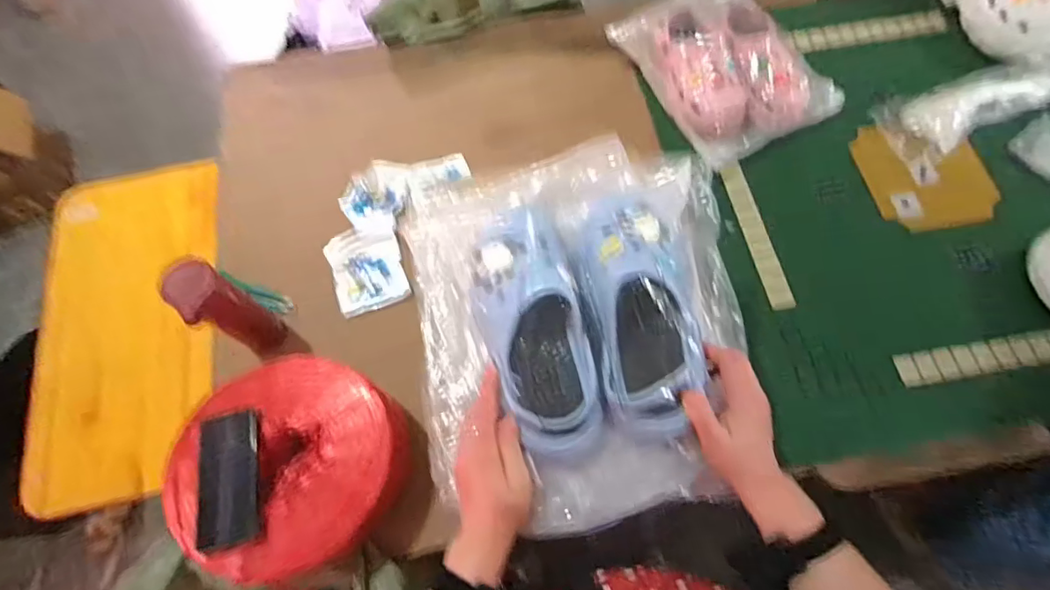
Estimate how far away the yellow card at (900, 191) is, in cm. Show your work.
Edge pixels: (858, 170), (1000, 195)
True size parallel to the image plane ≈ 26.8 cm
Size in the image = √((1000 - 858)² + (195 - 170)²) = 144 px
Focal length ≈ 540 px
Distance = focal length × true size / size in the image = 540 × 26.8 / 144 = 100.5 cm
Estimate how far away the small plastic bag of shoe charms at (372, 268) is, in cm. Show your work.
Edge pixels: (350, 229), (374, 311)
True size parallel to the image plane ≈ 14.5 cm
Size in the image = √((374 - 350)² + (311 - 229)²) = 85 px
Distance = focal length × true size / size in the image = 540 × 14.5 / 85 = 92.1 cm
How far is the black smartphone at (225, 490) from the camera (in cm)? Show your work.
Edge pixels: (230, 413), (230, 549)
True size parallel to the image plane ≈ 17.1 cm
Size in the image = 549 - 413 = 136 px
Distance = focal length × true size / size in the image = 540 × 17.1 / 136 = 67.9 cm
